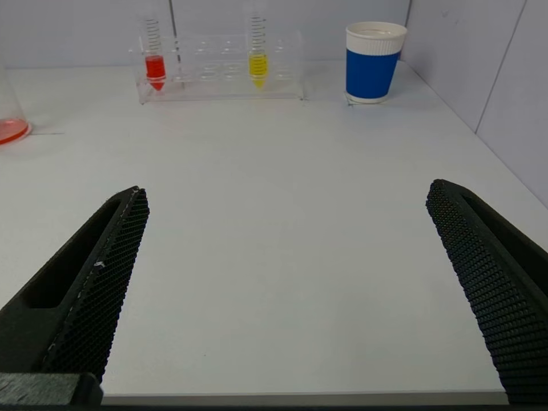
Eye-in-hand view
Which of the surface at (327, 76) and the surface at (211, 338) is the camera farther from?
The surface at (327, 76), it's more distant.
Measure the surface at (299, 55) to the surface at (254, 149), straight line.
Best guess: 24.0 centimetres.
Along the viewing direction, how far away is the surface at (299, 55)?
Around 58.4 centimetres.
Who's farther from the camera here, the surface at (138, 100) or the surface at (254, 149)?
The surface at (138, 100) is deeper.
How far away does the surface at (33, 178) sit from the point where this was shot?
About 38.2 centimetres.
